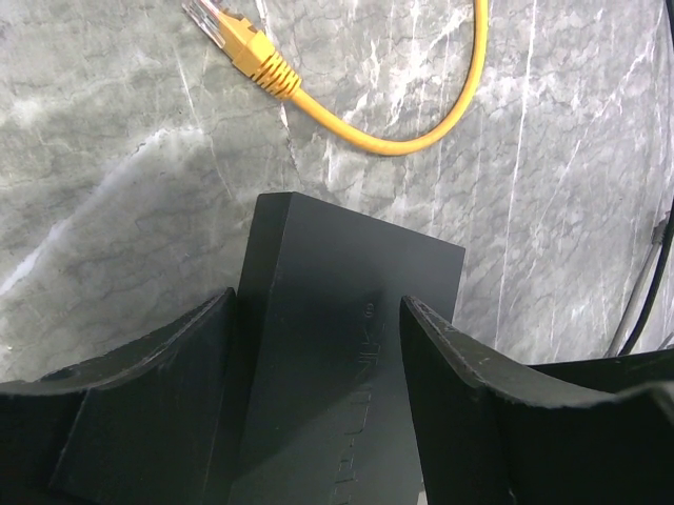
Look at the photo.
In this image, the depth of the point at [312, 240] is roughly 5.4 in.
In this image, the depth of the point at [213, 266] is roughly 5.9 in.
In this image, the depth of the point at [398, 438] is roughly 6.8 in.
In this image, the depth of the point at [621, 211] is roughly 14.8 in.
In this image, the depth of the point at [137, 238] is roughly 5.2 in.
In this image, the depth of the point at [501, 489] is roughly 2.5 in.
